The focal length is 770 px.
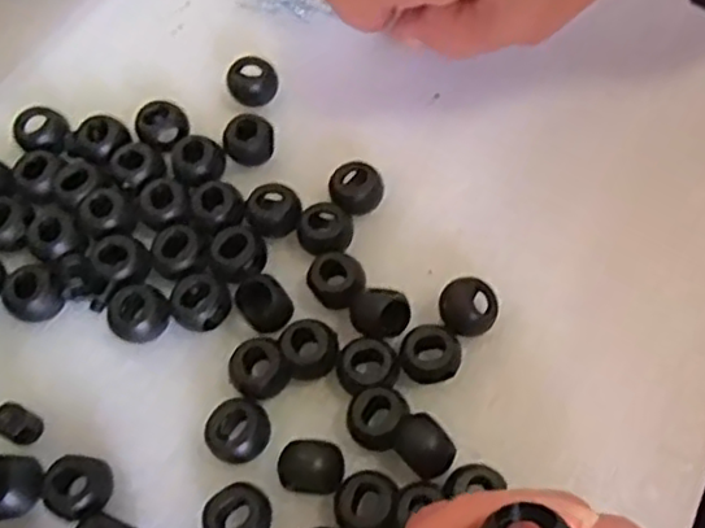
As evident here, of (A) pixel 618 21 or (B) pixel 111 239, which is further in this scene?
(A) pixel 618 21

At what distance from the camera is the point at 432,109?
0.960 ft

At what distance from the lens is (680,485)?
21.1 cm

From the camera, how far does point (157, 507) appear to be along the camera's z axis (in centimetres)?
24.2

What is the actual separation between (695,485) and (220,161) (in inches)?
7.45

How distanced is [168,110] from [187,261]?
0.217 ft

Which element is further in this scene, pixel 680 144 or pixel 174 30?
pixel 174 30

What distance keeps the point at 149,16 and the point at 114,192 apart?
0.310ft

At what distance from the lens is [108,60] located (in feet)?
1.04

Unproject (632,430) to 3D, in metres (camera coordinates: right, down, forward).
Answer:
(0.083, 0.049, 0.223)

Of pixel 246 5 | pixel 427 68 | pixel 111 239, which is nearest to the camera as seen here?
pixel 111 239

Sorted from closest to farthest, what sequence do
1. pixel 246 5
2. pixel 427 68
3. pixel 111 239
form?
pixel 111 239 → pixel 427 68 → pixel 246 5

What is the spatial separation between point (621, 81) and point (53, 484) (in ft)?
0.80

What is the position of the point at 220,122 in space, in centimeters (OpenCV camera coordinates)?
(-5.0, -5.4, 29.7)

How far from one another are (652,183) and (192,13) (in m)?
0.20

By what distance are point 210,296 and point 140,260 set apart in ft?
0.10

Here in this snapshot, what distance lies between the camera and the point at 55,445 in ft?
0.83

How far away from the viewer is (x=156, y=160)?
0.28 meters

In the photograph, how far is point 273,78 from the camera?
29.8cm

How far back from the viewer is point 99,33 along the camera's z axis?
1.066 ft

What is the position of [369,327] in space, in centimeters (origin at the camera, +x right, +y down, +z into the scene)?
(0.5, 1.9, 23.7)

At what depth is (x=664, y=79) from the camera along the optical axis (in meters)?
0.30
